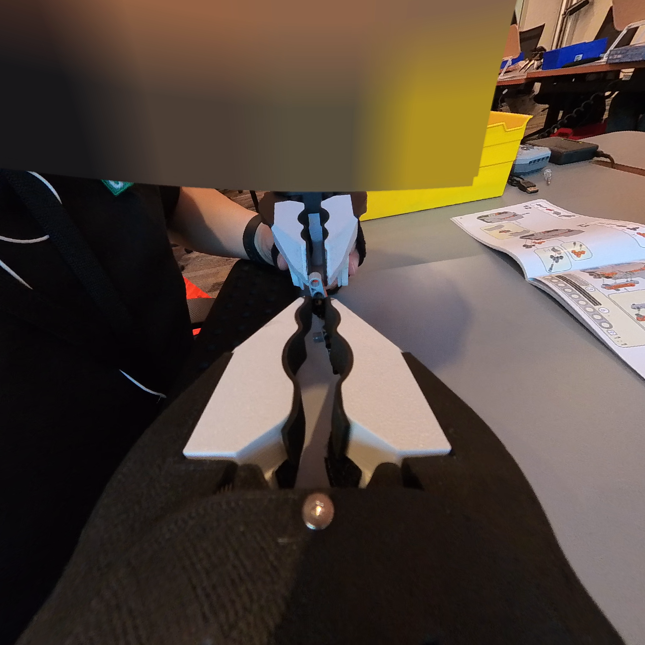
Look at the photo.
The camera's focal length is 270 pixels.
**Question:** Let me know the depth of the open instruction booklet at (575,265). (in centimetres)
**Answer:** ~25.9 centimetres.

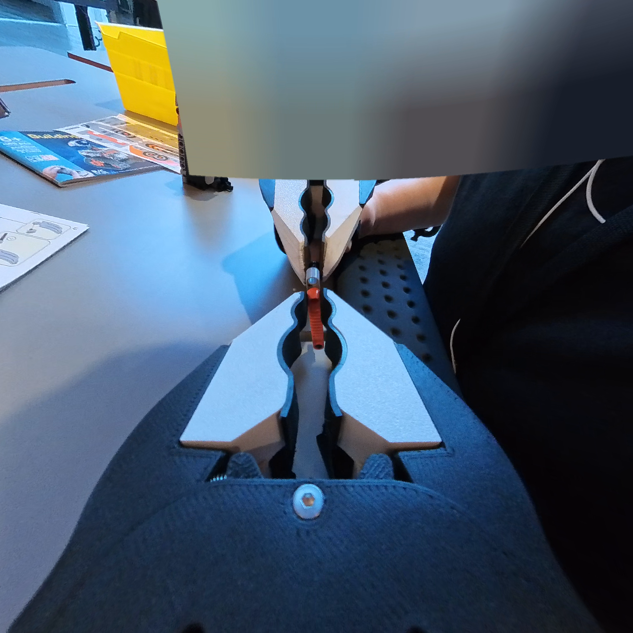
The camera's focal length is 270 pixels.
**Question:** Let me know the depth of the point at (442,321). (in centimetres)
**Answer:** ~26.1 centimetres.

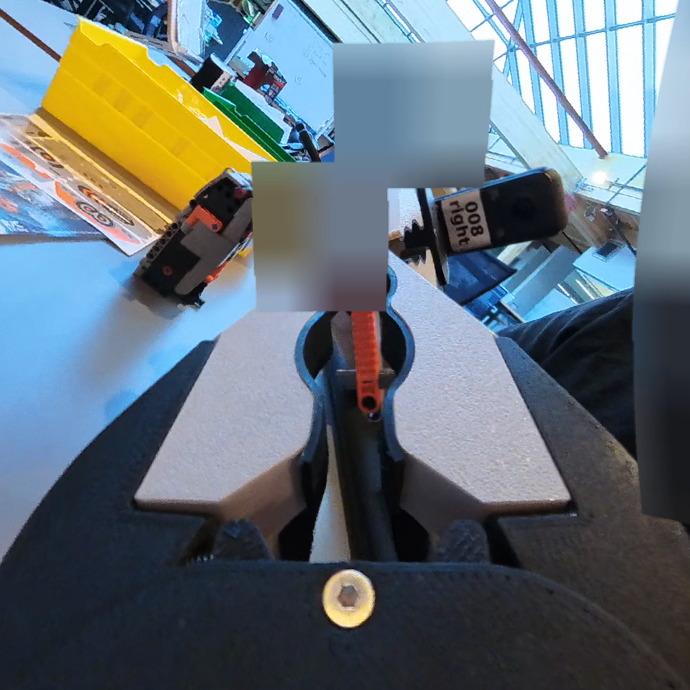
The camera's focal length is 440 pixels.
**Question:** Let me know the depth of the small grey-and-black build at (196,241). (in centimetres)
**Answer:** ~33.5 centimetres.

